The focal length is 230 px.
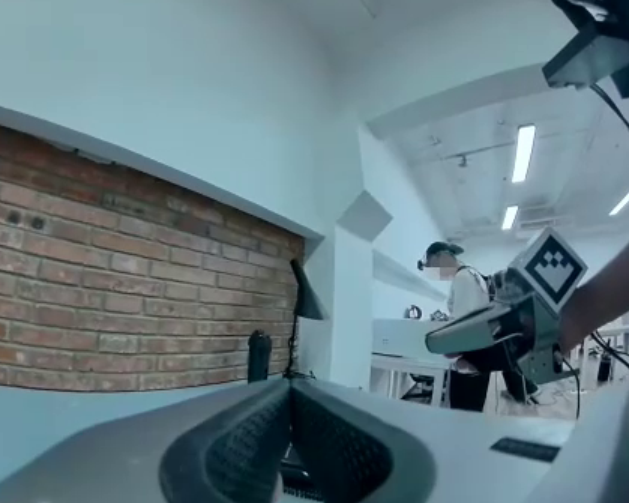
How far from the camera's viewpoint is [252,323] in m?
0.868

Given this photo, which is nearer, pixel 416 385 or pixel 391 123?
pixel 391 123

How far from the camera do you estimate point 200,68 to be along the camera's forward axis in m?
0.642

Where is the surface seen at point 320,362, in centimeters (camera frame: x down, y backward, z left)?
(50.8, -97.1, -3.6)

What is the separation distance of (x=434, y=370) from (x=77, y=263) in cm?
172.5

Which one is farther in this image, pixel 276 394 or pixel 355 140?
pixel 355 140

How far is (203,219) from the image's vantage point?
75.2 cm

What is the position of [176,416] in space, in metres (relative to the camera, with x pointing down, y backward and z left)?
(0.062, -0.063, 0.050)

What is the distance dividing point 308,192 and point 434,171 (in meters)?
3.031

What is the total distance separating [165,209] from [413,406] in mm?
798

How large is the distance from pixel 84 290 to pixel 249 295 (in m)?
0.581

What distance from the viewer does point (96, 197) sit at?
0.470 meters

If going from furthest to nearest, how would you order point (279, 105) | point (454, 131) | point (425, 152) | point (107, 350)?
point (425, 152), point (454, 131), point (279, 105), point (107, 350)

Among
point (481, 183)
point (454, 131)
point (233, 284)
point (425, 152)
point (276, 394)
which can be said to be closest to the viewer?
point (276, 394)

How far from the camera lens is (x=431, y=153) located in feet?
9.366

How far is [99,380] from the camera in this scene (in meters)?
0.404

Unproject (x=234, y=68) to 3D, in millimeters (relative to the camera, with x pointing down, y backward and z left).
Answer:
(-780, -775, 310)

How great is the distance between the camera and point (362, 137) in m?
1.156

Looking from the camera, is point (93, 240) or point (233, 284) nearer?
point (93, 240)

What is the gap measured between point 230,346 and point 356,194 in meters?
0.863

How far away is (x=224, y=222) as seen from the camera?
823 mm

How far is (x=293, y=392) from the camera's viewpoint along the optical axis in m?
0.097

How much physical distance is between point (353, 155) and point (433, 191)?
3.301 meters
